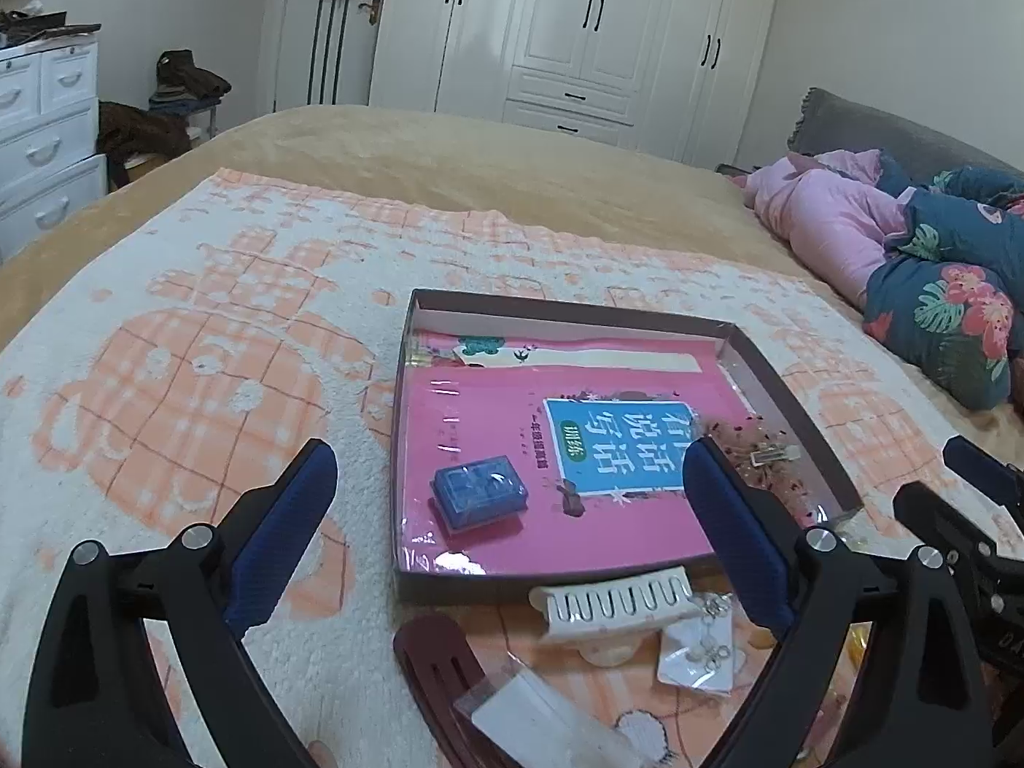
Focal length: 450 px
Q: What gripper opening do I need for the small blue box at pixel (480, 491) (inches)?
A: Approximately 1.8 inches.
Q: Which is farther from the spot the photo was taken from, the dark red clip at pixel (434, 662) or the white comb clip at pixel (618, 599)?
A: The white comb clip is more distant.
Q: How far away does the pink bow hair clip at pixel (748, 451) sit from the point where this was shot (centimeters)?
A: It's about 26.6 centimeters away.
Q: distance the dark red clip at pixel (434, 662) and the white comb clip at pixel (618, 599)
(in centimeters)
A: ~8.1 centimeters
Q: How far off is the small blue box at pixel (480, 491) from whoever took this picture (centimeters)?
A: Somewhere near 21.3 centimeters.
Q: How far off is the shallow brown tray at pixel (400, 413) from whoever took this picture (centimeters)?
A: Roughly 24.2 centimeters from the viewpoint.
